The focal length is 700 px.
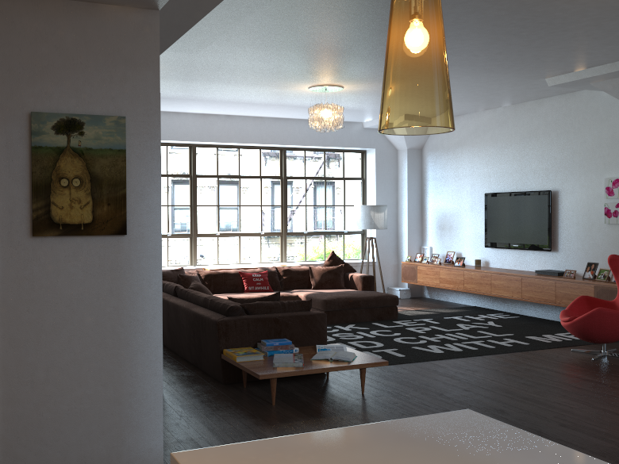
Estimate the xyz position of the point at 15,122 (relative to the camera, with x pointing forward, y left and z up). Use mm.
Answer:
(3328, 1410, 525)

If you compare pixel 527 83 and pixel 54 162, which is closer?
pixel 54 162

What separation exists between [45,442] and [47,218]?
1.10m

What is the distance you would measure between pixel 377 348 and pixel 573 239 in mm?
3380

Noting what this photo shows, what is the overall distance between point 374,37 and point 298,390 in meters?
3.11

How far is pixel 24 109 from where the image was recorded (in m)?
3.34

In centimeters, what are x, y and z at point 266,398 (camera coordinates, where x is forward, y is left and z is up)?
(549, 34, -130)

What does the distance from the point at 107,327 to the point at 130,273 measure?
0.98 feet

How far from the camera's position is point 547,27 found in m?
5.94

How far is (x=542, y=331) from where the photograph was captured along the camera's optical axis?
8.56 meters

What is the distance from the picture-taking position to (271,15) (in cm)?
547

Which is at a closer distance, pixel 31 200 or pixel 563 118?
pixel 31 200

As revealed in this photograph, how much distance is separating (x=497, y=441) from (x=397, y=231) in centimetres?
1060

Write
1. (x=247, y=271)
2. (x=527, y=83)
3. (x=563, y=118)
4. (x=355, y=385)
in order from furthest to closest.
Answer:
(x=247, y=271) > (x=563, y=118) > (x=527, y=83) > (x=355, y=385)

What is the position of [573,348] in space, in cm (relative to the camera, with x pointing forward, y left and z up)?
(755, -279, -123)

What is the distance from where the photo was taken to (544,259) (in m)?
9.68

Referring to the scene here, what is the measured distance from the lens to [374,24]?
18.9 feet

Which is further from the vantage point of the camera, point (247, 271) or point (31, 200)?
point (247, 271)

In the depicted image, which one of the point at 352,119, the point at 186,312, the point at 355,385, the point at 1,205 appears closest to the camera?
the point at 1,205

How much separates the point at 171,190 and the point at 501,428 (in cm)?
946

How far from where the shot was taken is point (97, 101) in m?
3.49

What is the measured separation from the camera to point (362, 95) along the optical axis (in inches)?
364

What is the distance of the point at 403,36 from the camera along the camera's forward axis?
4.38ft
